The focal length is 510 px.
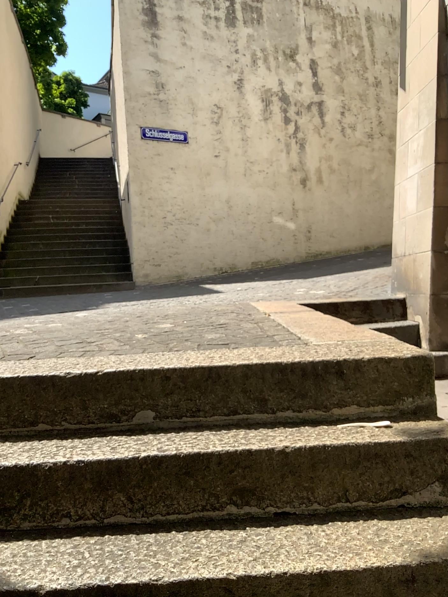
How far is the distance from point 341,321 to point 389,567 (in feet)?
4.11

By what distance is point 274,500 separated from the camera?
1.38m

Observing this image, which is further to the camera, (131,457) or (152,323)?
(152,323)

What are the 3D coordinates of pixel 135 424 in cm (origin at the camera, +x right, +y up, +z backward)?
(-28, -40, -163)

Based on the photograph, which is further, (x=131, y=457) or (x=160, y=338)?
(x=160, y=338)

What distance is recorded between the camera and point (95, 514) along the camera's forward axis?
1362mm

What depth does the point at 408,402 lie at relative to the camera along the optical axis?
1626mm

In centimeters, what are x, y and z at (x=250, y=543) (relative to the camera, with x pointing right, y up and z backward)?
(6, -58, -122)

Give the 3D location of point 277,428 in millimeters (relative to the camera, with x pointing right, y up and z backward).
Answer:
(158, -389, -1534)

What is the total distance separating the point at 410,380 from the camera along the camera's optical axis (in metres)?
1.62

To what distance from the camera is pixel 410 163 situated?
3753 mm

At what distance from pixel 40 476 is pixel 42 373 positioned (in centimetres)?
36

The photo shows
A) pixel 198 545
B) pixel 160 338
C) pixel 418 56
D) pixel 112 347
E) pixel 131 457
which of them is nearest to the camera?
pixel 198 545

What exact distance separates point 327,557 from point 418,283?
2894 millimetres

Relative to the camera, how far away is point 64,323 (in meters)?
2.68

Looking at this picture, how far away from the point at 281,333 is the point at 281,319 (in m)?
0.32

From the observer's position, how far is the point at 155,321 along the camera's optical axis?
2.68 m

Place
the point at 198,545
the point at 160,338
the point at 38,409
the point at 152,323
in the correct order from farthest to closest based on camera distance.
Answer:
the point at 152,323
the point at 160,338
the point at 38,409
the point at 198,545

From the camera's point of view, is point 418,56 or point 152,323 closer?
point 152,323

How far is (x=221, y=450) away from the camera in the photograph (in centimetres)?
138

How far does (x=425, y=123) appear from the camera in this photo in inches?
142

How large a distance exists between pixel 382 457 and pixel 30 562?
91 cm

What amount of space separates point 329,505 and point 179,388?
556 millimetres
